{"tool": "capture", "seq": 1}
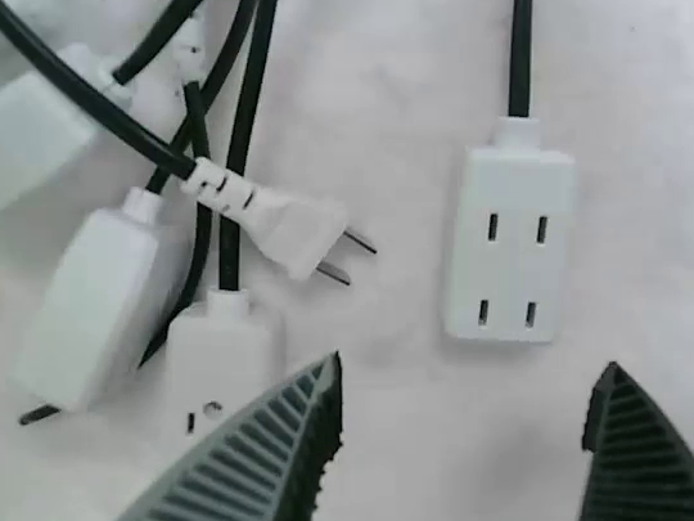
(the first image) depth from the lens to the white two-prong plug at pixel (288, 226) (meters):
0.15
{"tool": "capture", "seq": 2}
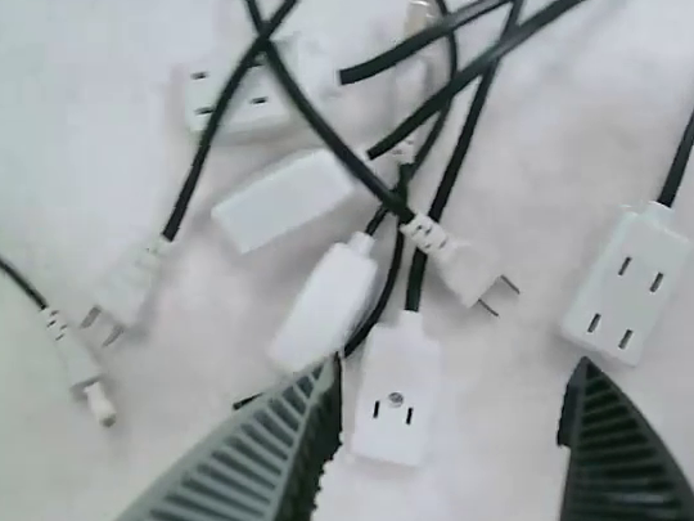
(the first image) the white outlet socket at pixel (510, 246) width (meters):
0.03
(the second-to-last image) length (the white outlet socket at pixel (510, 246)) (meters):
0.06
